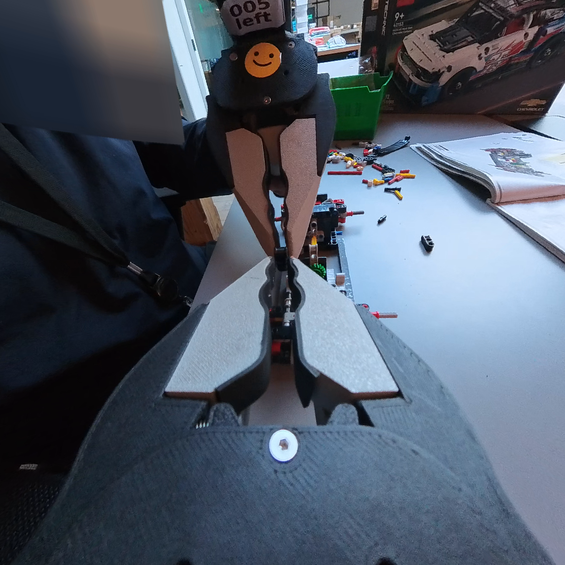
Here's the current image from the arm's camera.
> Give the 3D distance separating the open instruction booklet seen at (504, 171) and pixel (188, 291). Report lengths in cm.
approximately 47.7 cm
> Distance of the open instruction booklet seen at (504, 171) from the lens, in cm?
approximately 34.0 cm
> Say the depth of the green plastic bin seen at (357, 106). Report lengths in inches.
approximately 20.7 in
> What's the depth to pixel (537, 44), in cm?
approximately 49.0 cm
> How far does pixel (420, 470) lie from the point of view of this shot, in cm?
approximately 4.6 cm
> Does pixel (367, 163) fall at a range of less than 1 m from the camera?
yes
